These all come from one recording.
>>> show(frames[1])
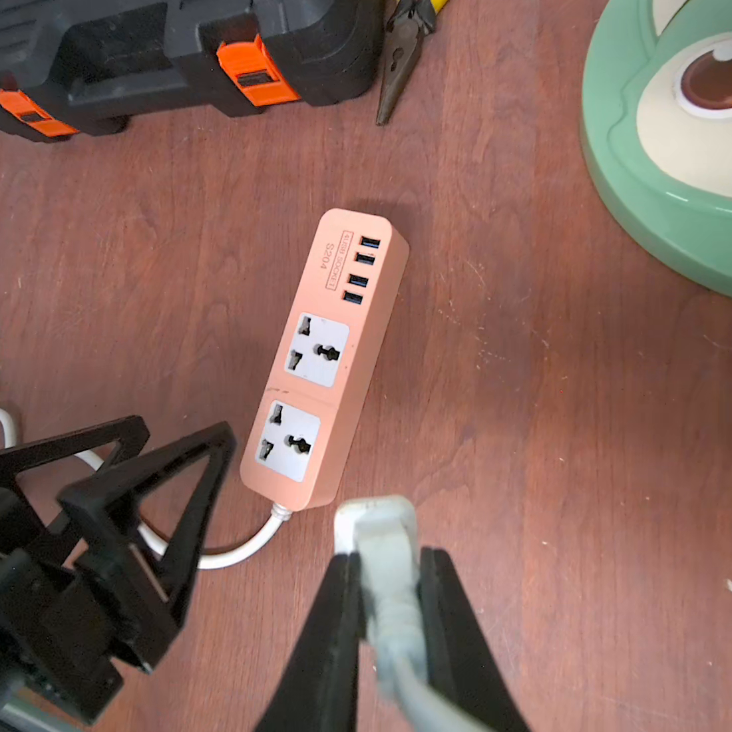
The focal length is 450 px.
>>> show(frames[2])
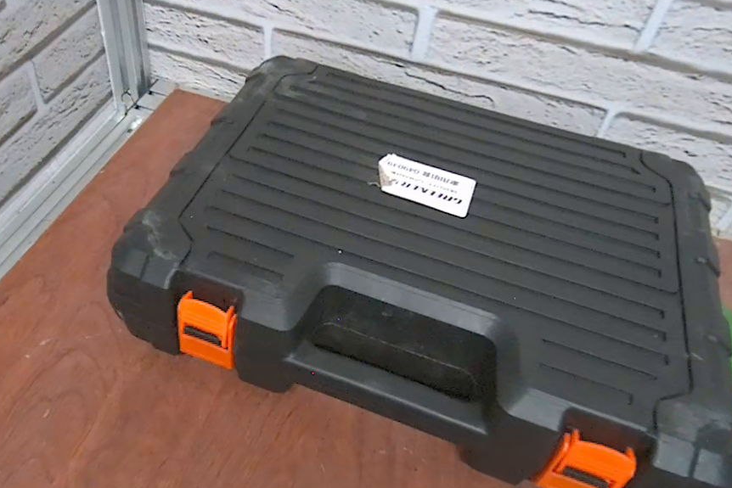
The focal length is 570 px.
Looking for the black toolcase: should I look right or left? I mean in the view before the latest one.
left
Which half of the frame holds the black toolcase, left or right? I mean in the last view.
right
